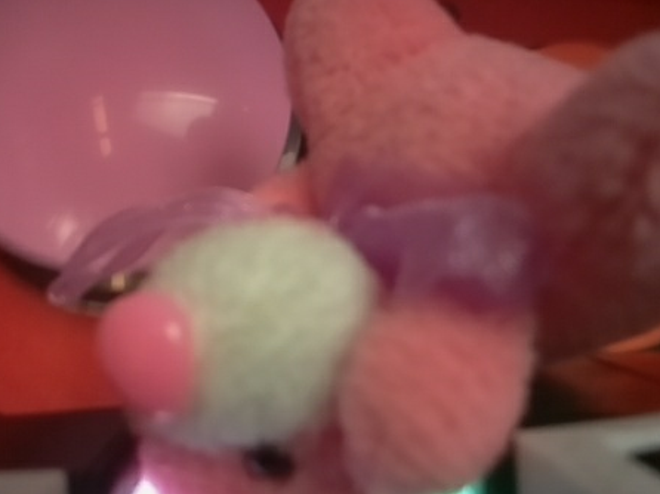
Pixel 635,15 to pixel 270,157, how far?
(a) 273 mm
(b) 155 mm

(b)

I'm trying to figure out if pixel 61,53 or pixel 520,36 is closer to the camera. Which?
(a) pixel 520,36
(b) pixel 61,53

(b)

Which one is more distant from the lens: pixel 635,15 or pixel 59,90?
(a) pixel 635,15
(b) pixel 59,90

(a)

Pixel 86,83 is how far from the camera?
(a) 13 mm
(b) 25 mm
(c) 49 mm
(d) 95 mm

(d)

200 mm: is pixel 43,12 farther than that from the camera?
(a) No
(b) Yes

(a)

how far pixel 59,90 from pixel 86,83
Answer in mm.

6 mm

